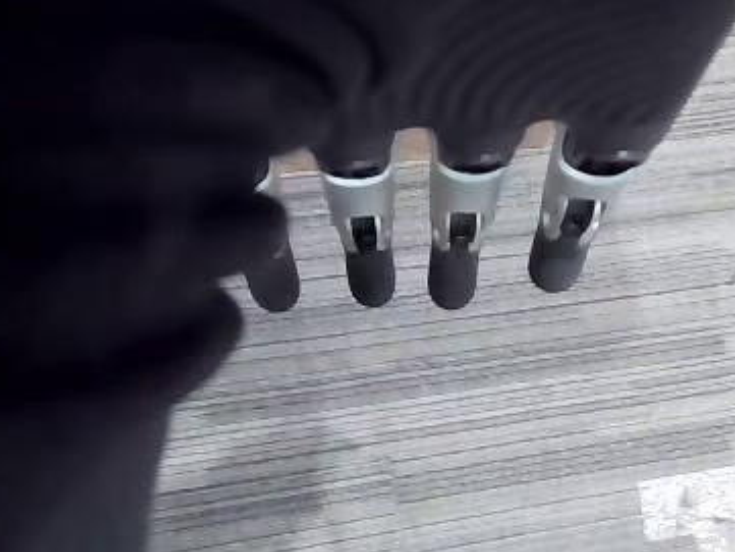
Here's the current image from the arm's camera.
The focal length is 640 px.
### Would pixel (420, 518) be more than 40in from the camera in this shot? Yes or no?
no

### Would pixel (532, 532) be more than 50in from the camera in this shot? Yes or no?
no

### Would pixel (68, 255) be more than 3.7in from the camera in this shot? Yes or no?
no

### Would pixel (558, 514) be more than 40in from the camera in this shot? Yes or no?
no

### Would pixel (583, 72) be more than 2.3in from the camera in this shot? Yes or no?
yes

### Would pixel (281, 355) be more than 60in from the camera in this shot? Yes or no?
no

